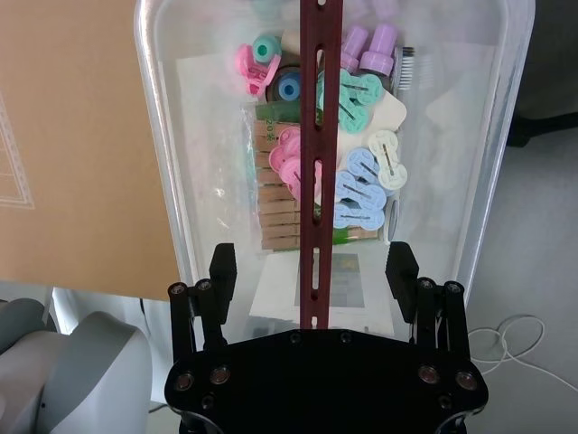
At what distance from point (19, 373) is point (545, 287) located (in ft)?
4.022

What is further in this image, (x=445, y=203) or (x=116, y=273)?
(x=116, y=273)

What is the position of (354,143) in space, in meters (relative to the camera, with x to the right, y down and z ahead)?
(0.064, -0.071, 0.337)

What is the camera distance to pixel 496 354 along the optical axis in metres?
1.120

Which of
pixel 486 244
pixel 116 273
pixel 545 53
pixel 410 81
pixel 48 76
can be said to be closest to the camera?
pixel 410 81

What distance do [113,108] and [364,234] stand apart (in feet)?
1.039

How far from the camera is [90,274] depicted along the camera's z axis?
1.686 ft

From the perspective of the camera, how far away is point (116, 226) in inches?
18.55

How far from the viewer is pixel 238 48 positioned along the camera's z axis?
0.336 meters

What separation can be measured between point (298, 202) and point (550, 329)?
3.642 feet

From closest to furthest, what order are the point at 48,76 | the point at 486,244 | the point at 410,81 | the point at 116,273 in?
the point at 410,81, the point at 48,76, the point at 116,273, the point at 486,244

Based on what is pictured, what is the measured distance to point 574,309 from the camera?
3.324 feet

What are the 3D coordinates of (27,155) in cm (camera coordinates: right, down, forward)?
(-32.6, -7.8, 44.0)

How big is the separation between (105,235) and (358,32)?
1.313 feet

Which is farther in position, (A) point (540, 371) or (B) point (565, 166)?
(A) point (540, 371)

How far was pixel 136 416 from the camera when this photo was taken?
623 millimetres

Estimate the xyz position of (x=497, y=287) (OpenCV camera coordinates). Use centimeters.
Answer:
(60.8, 20.0, 101.9)

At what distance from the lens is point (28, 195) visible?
0.465 m

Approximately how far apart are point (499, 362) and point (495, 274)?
0.342 m

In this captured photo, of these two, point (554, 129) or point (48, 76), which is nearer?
point (48, 76)

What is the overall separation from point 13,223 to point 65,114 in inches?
7.56

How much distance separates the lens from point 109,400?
534mm

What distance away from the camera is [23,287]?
0.612 metres
